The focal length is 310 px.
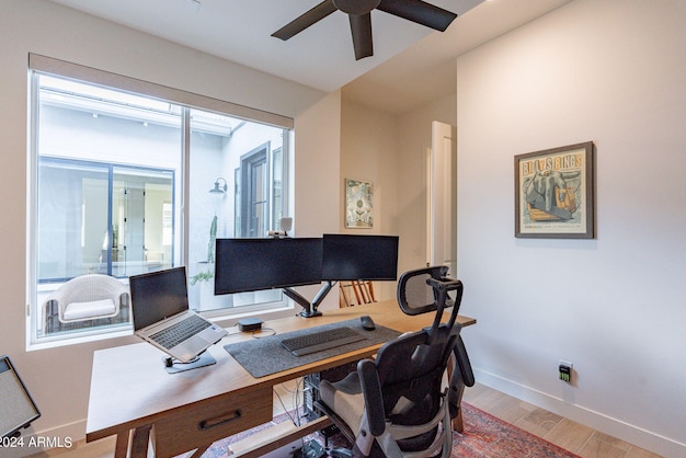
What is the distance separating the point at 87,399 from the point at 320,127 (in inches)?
110

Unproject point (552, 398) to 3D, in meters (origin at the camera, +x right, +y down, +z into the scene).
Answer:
(1.55, 1.25, 2.29)

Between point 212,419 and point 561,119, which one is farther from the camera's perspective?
point 561,119

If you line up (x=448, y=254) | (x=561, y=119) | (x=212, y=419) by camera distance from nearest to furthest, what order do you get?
(x=212, y=419), (x=561, y=119), (x=448, y=254)

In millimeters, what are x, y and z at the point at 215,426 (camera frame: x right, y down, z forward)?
(-476, 737, 1157)

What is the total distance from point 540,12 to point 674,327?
228cm

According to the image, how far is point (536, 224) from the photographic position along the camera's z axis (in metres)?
2.37

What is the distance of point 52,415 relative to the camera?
1916 millimetres

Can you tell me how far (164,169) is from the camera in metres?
2.74

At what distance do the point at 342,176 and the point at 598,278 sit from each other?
2.65 meters

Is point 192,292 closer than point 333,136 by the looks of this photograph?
Yes

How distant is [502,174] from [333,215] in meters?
1.58

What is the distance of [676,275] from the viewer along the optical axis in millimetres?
1778

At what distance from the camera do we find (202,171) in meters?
2.68

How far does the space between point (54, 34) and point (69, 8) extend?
21 cm

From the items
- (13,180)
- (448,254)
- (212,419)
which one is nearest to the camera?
(212,419)

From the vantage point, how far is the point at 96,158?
106 inches

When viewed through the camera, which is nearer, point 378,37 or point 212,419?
point 212,419

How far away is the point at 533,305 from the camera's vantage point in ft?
7.91

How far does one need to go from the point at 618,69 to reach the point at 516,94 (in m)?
0.63

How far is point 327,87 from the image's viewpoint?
305 cm

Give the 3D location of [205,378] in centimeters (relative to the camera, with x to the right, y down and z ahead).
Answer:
(-54, 58, 122)

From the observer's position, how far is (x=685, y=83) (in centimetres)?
175
